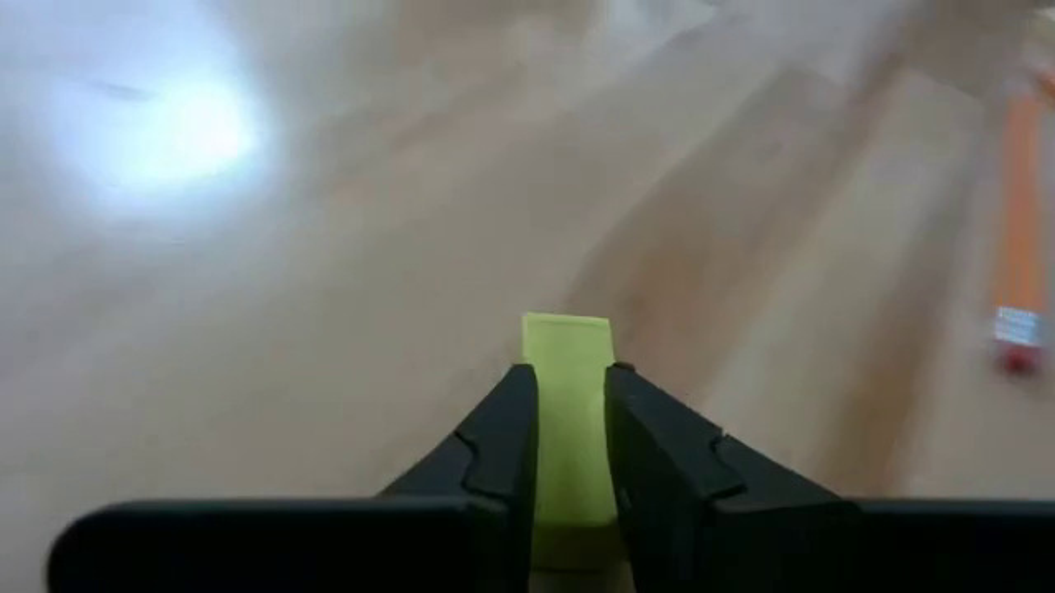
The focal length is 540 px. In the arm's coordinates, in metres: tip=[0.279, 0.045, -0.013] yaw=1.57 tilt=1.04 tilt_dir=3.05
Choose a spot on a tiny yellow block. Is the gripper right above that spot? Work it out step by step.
Tiny yellow block: at (567, 410)
Where the gripper would land: (580, 394)
Gap right in the image ≈ -0.005 m
Gap up in the image ≈ -0.008 m
Image right, in the arm's axes = (cos(yaw), sin(yaw)) = (cos(1.57), sin(1.57)) = (0.001, 1.000)
Image up, in the arm's axes = (-sin(yaw), cos(yaw)) = (-1.000, 0.001)
Move = gap right × image right + gap up × image up = -0.005 × (0.001, 1.000) + (-0.008) × (-1.000, 0.001) = (0.008, -0.005) m
Target = tip + move = (0.279, 0.045) + (0.008, -0.005) = (0.287, 0.040) m
Distance to move = √(0.008² + (-0.005)²) = 0.009 m
Lined up (within 0.02 m)? 0.009 < 0.02, so yes
